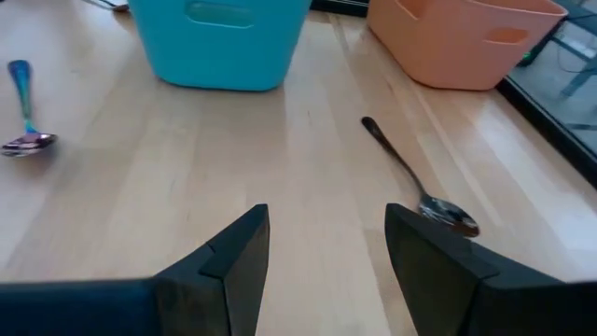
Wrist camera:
Is a right pan the correct fix for the black spoon seen at x=436, y=208 being off-centre?

yes

A box must be placed so both the iridescent spoon seen at x=34, y=141 and the black spoon seen at x=436, y=208 are to its left in the image. Which one should it sit just beside, the iridescent spoon seen at x=34, y=141 or the black spoon seen at x=436, y=208?

the black spoon

From the camera's view, to which side is the gripper displaced from the iridescent spoon seen at x=34, y=141, left or right?

right

In a NumPy image array indexed as img[row, col] with row 0 at the top, is the row index of the iridescent spoon seen at x=34, y=141 larger than that of the black spoon seen at x=436, y=208?

no

